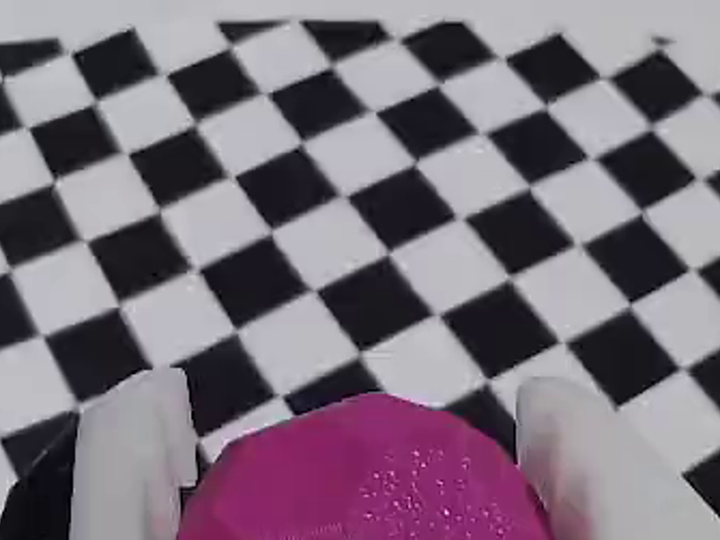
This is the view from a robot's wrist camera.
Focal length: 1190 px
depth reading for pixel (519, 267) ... 27.1 centimetres
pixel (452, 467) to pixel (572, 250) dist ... 18.0 centimetres
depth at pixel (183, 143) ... 29.2 centimetres
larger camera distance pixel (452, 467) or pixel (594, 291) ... pixel (594, 291)
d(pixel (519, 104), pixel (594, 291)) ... 5.9 centimetres
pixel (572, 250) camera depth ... 27.4 centimetres
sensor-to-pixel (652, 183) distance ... 28.6 centimetres
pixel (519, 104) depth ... 30.0 centimetres
